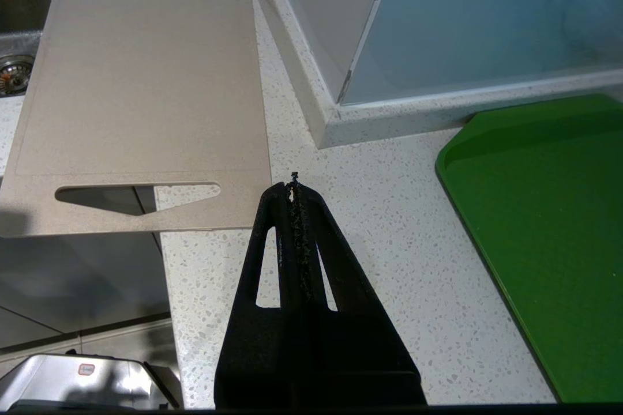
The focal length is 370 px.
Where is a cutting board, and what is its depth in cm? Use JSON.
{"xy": [142, 116], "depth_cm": 38.6}
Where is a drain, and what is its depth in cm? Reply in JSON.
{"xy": [6, 74], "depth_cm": 68.4}
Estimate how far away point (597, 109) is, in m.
0.40
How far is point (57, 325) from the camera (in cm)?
87.8
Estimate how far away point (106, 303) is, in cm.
80.7
